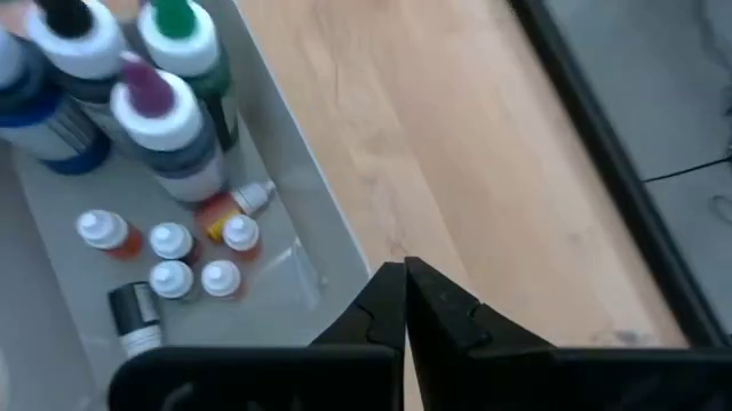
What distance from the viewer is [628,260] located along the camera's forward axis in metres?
0.298

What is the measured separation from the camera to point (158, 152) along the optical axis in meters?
0.150

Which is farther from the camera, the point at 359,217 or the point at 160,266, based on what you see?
the point at 359,217

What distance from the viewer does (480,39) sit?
0.324 m

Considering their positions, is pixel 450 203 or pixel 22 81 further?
pixel 450 203

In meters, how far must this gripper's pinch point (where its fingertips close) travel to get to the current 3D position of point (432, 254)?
0.149

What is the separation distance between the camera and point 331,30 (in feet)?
0.932

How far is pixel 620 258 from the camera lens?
29.7 centimetres

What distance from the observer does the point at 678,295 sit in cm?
29.4

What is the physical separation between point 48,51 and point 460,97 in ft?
0.836

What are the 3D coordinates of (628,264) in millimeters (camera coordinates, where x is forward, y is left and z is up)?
(297, -211, -46)

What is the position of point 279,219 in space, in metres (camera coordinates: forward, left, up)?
(0.227, 0.054, -0.008)

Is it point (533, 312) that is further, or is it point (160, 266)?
point (533, 312)

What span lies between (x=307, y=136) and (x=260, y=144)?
3.4cm

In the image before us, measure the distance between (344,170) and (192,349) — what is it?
22.2 cm

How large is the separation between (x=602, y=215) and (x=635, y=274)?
0.174 ft

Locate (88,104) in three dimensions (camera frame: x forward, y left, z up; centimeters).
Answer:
(15.8, 12.0, 4.4)

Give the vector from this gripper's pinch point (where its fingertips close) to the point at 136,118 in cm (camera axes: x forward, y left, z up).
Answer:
(2.5, 9.4, 5.1)

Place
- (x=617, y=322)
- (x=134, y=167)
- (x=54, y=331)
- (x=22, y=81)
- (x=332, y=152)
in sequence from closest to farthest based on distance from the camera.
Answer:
1. (x=22, y=81)
2. (x=54, y=331)
3. (x=134, y=167)
4. (x=332, y=152)
5. (x=617, y=322)

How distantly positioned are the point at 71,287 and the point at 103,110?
0.323ft

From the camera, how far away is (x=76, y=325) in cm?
19.0

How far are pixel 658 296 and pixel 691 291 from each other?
0.023 meters

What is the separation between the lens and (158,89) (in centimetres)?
13.4

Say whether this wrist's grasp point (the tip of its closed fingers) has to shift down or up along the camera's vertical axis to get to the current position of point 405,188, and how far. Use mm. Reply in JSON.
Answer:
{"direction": "up", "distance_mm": 32}

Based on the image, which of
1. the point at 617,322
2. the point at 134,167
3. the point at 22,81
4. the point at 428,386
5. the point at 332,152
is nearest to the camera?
the point at 428,386

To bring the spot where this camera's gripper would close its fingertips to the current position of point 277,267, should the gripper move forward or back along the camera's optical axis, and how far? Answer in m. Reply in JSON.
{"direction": "forward", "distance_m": 0.112}

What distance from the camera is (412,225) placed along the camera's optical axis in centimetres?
25.6
